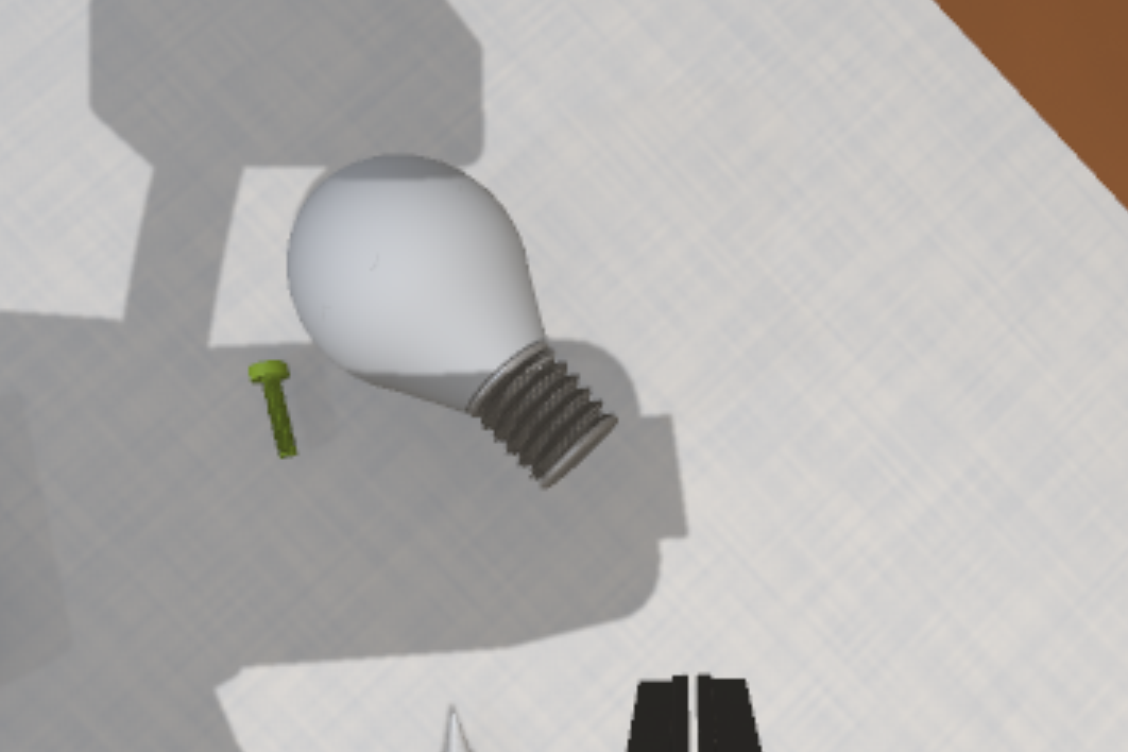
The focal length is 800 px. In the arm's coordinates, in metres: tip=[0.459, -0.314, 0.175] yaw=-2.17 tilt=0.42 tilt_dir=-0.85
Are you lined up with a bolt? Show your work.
Bolt: pixel (275, 403)
Where the gripper would land: (649, 629)
Gap right in the picture ≈ -0.096 m
Gap up in the picture ≈ 0.062 m
Picture right, in the arm's axes = (cos(yaw), sin(yaw)) = (cos(-2.17), sin(-2.17)) = (-0.564, -0.826)
Picture up, in the arm's axes = (-sin(yaw), cos(yaw)) = (0.826, -0.564)
Move = gap right × picture right + gap up × picture up = -0.096 × (-0.564, -0.826) + 0.062 × (0.826, -0.564) = (0.105, 0.044) m
Target = tip + move = (0.459, -0.314) + (0.105, 0.044) = (0.564, -0.270) m
Distance to move = √(0.105² + 0.044²) = 0.114 m
Lined up (within 0.02 m)? 0.114 ≥ 0.02, so no
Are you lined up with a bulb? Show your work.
Bulb: pixel (438, 304)
Where the gripper would land: (649, 629)
Gap right in the picture ≈ -0.046 m
Gap up in the picture ≈ 0.076 m
Picture right, in the arm's axes = (cos(yaw), sin(yaw)) = (cos(-2.17), sin(-2.17)) = (-0.564, -0.826)
Picture up, in the arm's axes = (-sin(yaw), cos(yaw)) = (0.826, -0.564)
Move = gap right × picture right + gap up × picture up = -0.046 × (-0.564, -0.826) + 0.076 × (0.826, -0.564) = (0.089, -0.005) m
Target = tip + move = (0.459, -0.314) + (0.089, -0.005) = (0.548, -0.319) m
Distance to move = √(0.089² + (-0.005)²) = 0.089 m
Lined up (within 0.02 m)? 0.089 ≥ 0.02, so no
